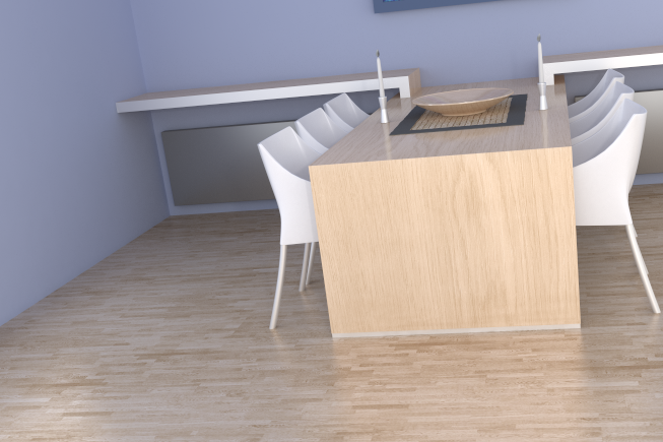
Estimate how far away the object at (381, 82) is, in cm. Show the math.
Edge pixels: (378, 51), (385, 123)
Physical size ≈ 34.6 cm
Size in the image = √((385 - 378)² + (123 - 51)²) = 72 px
Focal length ≈ 900 px
Distance = focal length × physical size / size in the image = 900 × 34.6 / 72 = 432.5 cm
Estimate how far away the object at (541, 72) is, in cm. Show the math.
Edge pixels: (540, 33), (543, 110)
Physical size ≈ 35.6 cm
Size in the image = √((543 - 540)² + (110 - 33)²) = 77 px
Distance = focal length × physical size / size in the image = 900 × 35.6 / 77 = 416.1 cm
